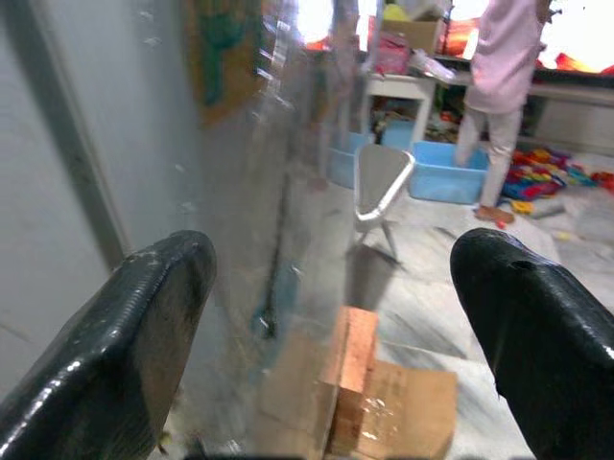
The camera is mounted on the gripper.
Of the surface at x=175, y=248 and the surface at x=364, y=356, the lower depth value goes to the surface at x=175, y=248.
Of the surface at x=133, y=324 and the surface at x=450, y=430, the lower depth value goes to the surface at x=133, y=324.
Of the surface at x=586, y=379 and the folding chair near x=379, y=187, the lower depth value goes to the surface at x=586, y=379.
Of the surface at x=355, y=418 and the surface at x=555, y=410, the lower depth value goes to the surface at x=555, y=410.
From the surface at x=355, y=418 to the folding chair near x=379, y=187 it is 533 mm.
